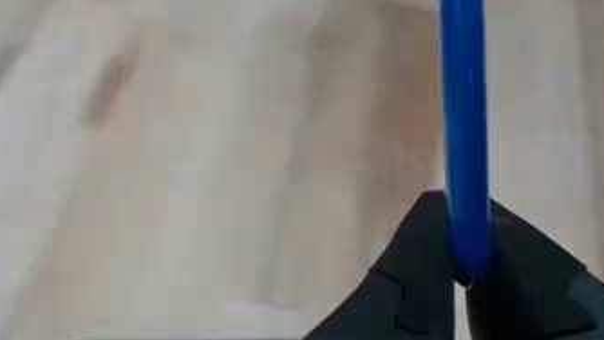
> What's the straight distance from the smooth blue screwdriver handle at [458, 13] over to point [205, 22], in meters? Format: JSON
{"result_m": 0.220}
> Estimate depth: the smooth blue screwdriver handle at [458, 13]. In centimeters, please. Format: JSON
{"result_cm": 6.9}
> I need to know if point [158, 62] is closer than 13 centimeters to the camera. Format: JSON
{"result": false}
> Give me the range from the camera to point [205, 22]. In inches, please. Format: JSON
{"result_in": 10.8}
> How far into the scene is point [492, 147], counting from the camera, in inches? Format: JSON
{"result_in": 9.8}
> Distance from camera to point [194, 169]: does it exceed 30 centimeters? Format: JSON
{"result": false}
